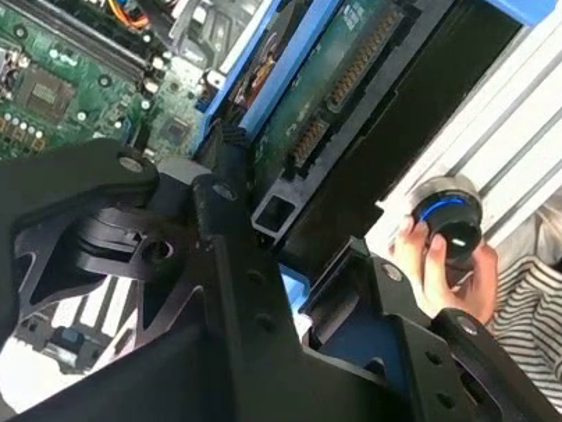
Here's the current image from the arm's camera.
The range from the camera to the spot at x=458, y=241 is 50.8 centimeters.
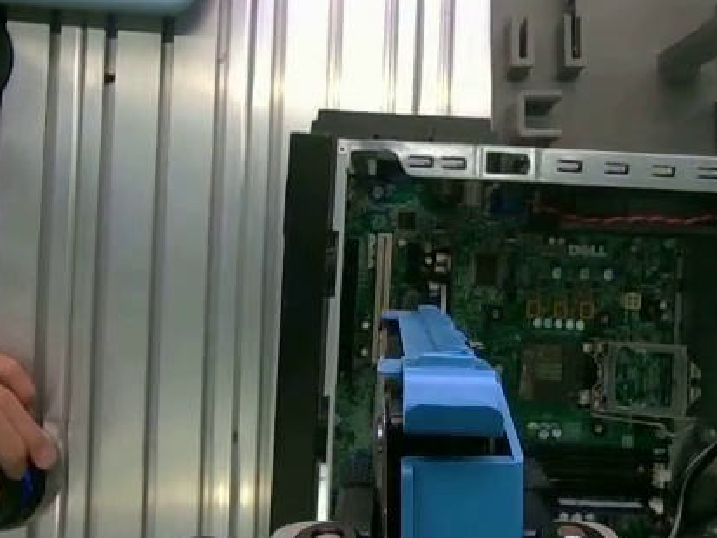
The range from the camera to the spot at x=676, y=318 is 46.6 centimeters.
